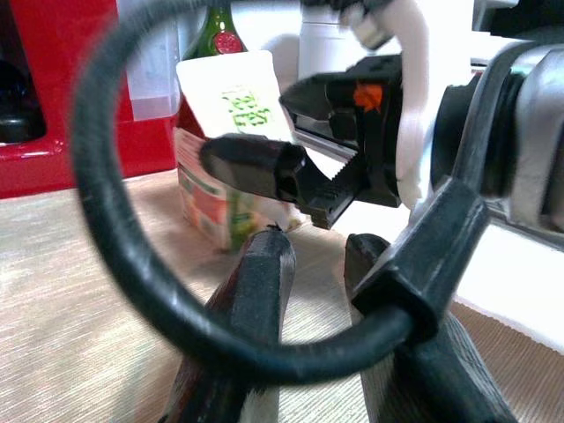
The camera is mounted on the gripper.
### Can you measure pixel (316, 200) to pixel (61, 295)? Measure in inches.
about 5.7 in

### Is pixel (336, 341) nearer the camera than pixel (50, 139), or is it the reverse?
pixel (336, 341)

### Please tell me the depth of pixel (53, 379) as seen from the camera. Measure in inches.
about 5.7 in

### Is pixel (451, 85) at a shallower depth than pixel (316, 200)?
yes

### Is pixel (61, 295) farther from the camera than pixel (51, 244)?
no

